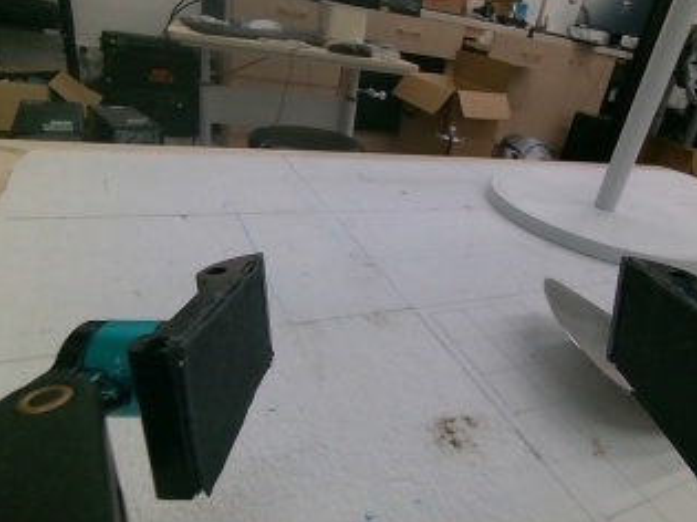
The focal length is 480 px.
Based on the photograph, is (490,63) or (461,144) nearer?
(461,144)

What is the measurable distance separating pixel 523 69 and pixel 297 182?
9.409ft

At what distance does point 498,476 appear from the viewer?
0.160 metres

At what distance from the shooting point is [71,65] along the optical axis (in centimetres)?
255.1

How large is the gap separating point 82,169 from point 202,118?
1.733 m

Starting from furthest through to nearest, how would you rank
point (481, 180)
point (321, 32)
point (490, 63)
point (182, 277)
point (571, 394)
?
point (490, 63) → point (321, 32) → point (481, 180) → point (182, 277) → point (571, 394)

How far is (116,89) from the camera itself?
7.985ft

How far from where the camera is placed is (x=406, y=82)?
8.298ft

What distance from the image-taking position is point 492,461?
16.5 cm

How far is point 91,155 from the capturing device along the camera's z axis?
390mm

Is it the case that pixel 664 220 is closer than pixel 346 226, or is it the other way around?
pixel 346 226

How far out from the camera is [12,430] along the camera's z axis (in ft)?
0.188

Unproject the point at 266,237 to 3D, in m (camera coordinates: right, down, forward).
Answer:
(-0.049, -0.014, 0.300)

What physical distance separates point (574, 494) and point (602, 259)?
22.3 centimetres

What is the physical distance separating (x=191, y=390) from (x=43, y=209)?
0.285m

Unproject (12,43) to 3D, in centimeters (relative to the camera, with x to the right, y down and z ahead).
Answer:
(-174.9, -114.2, 267.8)

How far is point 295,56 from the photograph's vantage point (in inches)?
61.42
